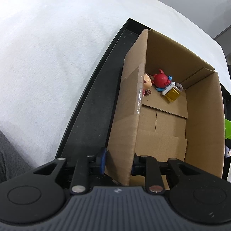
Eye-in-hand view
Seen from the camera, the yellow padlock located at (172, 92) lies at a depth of 21.8cm.
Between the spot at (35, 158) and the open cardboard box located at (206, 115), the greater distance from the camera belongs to the open cardboard box located at (206, 115).
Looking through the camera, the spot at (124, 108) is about 14.4cm away.
